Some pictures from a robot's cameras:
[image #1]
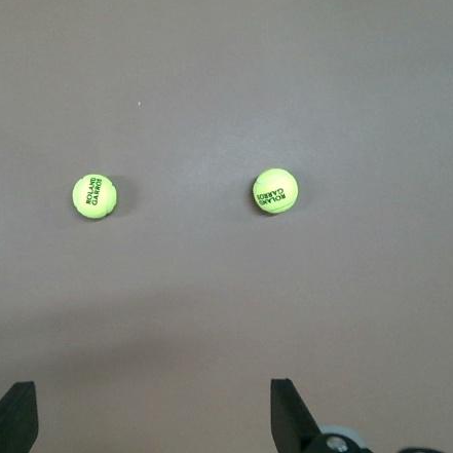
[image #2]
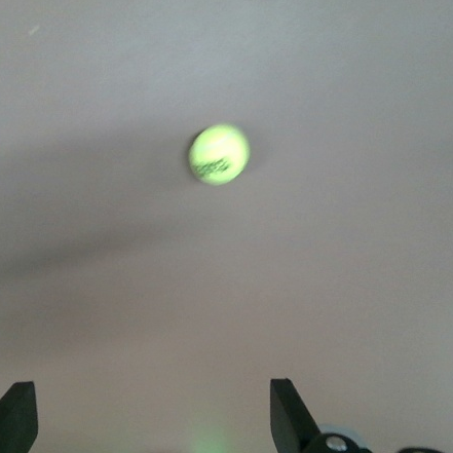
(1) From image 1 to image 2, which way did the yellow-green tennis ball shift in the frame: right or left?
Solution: Right.
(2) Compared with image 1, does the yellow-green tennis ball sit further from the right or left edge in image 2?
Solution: Left.
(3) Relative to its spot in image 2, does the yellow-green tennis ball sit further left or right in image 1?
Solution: Left.
